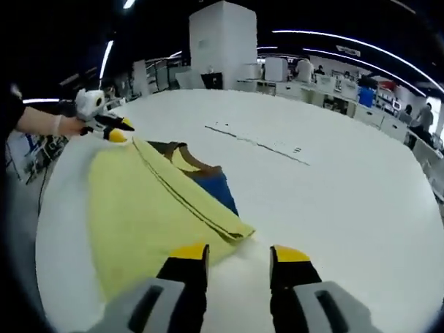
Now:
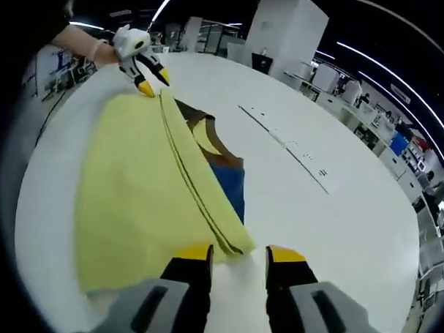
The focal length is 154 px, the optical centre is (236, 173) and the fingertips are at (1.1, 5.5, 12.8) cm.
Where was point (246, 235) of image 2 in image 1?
[243, 223]
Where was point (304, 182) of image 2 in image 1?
[283, 164]
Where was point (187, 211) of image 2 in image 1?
[186, 222]
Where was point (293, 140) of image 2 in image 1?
[260, 135]
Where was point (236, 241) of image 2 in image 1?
[235, 229]
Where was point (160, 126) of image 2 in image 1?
[143, 167]
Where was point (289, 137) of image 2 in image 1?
[256, 134]
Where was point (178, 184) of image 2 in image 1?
[173, 204]
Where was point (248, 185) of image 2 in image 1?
[232, 185]
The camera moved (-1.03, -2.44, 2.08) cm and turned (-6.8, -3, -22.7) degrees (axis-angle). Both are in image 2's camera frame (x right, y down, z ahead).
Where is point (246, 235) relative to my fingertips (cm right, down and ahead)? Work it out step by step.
Same point in image 1: (243, 223)
Lens distortion: small
With the camera's turn undone = (243, 223) rotated by (6.8, 3, 22.7) degrees = (235, 204)
Disparity in y = 204 - 235 = -31 px
Pixels from centre = 204 - 173 = 31 px
Depth = (focal length × move down - pixels from centre × move ahead) / disparity = (154 × (-2.44) - 31 × 2.08) / (-31) = (-375.76 - 64.48) / (-31) = -440.24 / (-31) = 14.2 cm
Right of the camera ≈ 1.0 cm
Down from the camera ≈ 6.1 cm
From the fingertips = (right, down, depth) - fingertips = (1.0, 6.1, 14.2) - (1.1, 5.5, 12.8) = (-0.1, 0.6, 1.4) cm
Would closing now pinch that exact spot? maybe
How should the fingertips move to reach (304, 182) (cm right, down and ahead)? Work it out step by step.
Same point in image 1: (283, 164)
Lens distortion: small
With the camera's turn undone = (283, 164) rotated by (6.8, 3, 22.7) degrees = (296, 167)
Disparity in y = 167 - 182 = -15 px
Pixels from centre = 167 - 173 = -6 px
Depth = (focal length × move down - pixels from centre × move ahead) / disparity = (154 × (-2.44) - (-6) × 2.08) / (-15) = (-375.76 - (-12.48)) / (-15) = -363.28 / (-15) = 24.2 cm
Right of the camera ≈ 11.5 cm
Down from the camera ≈ 1.6 cm
From the fingertips = (right, down, depth) - fingertips = (11.5, 1.6, 24.2) - (1.1, 5.5, 12.8) = (10.4, -3.9, 11.4) cm
Would closing now pinch that exact spot? no
